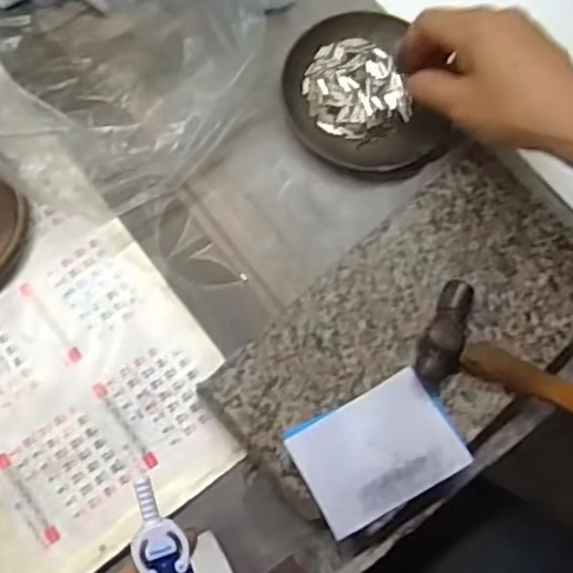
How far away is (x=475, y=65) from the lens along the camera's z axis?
0.414 meters

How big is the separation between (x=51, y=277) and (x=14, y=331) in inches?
1.65

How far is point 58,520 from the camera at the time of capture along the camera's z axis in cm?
41.8

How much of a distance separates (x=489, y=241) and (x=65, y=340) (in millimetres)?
277

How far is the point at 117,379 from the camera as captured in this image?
0.446 meters

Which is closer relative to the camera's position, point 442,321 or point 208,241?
point 442,321

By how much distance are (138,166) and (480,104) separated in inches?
8.21

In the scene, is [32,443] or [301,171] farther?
[301,171]

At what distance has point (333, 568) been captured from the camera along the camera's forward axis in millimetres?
428

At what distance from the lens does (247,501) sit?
43.6 centimetres

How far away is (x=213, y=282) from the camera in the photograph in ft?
1.543

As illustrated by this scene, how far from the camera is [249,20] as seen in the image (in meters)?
0.462

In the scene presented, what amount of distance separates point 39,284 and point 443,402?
0.869 ft

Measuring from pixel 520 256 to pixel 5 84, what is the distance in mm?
361

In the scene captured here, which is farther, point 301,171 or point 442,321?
point 301,171

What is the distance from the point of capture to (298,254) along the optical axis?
48.4 cm

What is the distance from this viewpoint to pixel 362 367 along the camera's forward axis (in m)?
0.440

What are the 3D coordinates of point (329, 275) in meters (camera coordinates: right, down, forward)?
(0.026, -0.006, 0.455)

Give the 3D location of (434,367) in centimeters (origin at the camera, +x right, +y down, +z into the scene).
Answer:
(8.5, 4.8, 42.6)

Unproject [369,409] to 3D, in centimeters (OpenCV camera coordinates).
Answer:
(4.8, 7.3, 42.9)

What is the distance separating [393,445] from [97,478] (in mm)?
178
